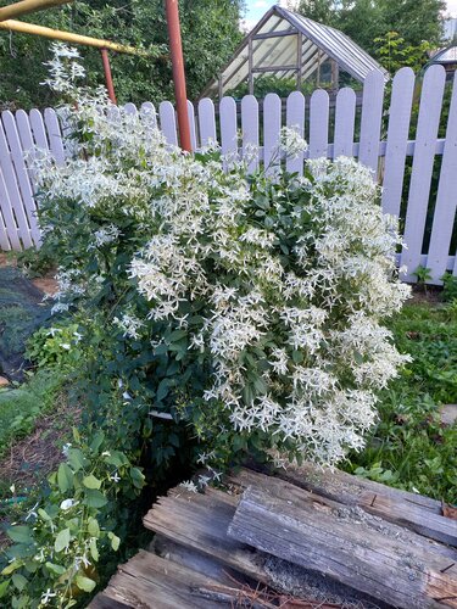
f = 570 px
Query: Work out how far the wooden log at [205, 528] is from the camera's viewpoint.
Result: That's 1.79 meters.
Query: How far away does the clematis bush at [222, 288] sit from the point where this was shot?
Result: Maybe 1.73 meters.
Query: Please tell me the depth of the orange metal pipe at [107, 74] as seen from the camera.
Result: That's 4.04 meters.
Query: The spot at pixel [369, 443] or the spot at pixel [168, 176]: which one is nearer the camera?
Result: The nearer one is the spot at pixel [168, 176].
Query: How far is the fence picket at [423, 168] from where the picture was taken?
Result: I'd estimate 3.10 meters.
Query: 5 meters — is the spot at pixel [305, 258] closer than that to the camera? (yes/no)
Result: yes
Query: Quick one: depth of the spot at pixel [233, 277]?
Result: 1.73 meters.
